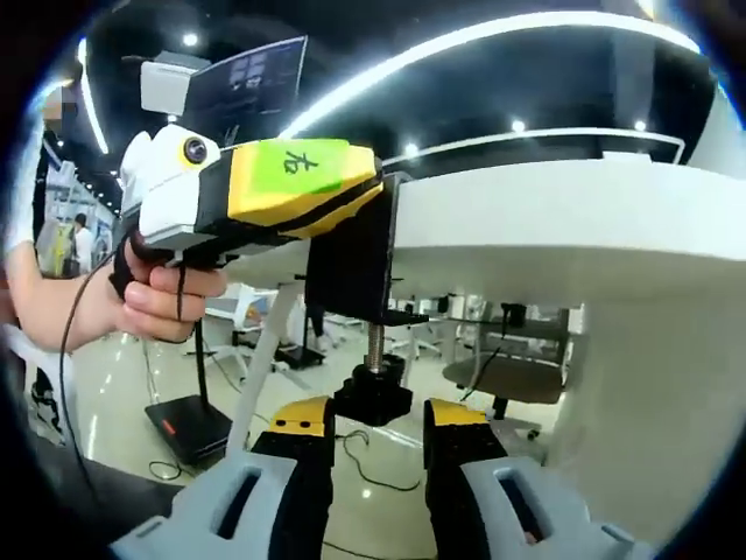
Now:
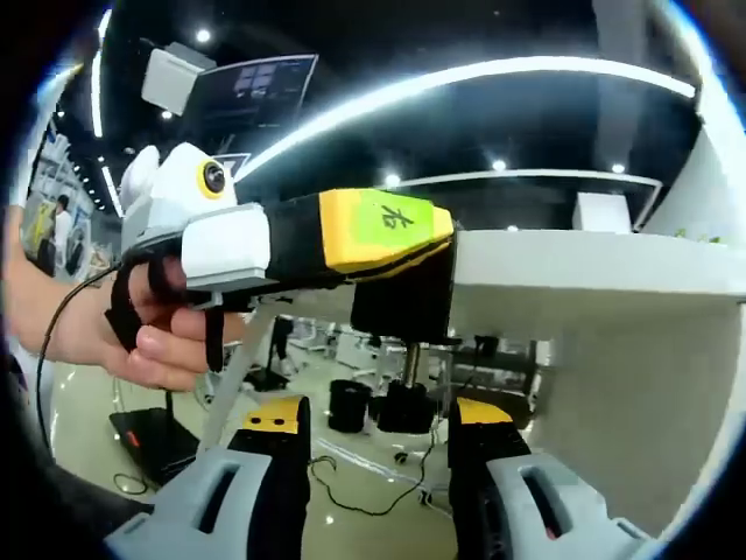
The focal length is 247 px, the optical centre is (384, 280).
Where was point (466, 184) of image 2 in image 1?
[482, 148]
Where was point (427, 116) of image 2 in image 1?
[435, 82]
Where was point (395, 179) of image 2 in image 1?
[414, 148]
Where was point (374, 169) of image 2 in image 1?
[391, 141]
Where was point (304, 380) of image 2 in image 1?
[341, 355]
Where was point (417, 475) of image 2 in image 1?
hidden
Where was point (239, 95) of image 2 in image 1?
[235, 87]
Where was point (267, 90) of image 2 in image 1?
[262, 78]
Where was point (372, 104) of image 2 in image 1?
[376, 77]
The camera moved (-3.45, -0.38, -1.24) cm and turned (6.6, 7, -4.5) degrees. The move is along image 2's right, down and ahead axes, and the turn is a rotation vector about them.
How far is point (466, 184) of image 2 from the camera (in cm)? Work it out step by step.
Same point in image 1: (482, 148)
Lens distortion: too large to triangulate
Depth ~ 338.9 cm
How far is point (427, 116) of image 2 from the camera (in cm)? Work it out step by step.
Same point in image 1: (435, 82)
Lens distortion: too large to triangulate
Depth ~ 239.2 cm
